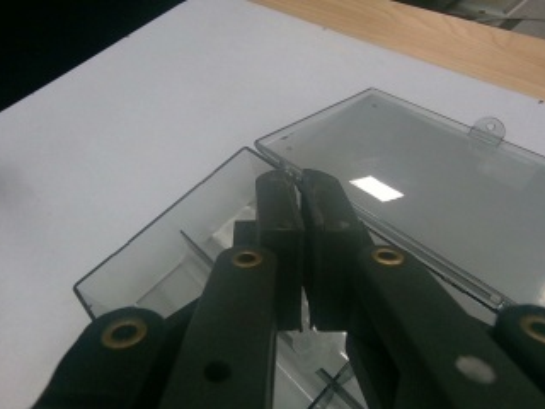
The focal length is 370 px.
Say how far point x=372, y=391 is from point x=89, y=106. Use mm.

377 mm.

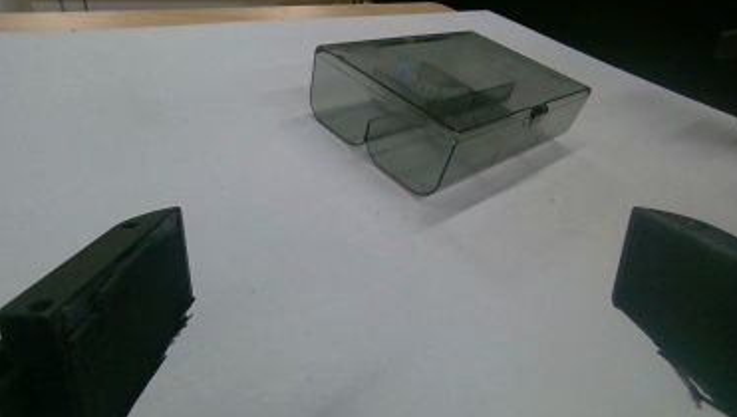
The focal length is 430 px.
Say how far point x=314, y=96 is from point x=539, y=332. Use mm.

205 mm.

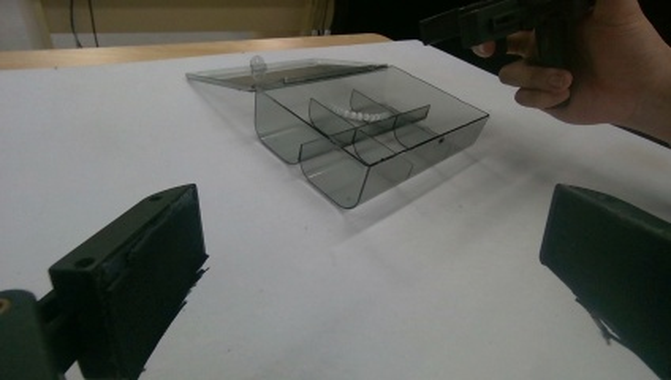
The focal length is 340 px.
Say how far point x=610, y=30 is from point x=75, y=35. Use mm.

1580 mm.

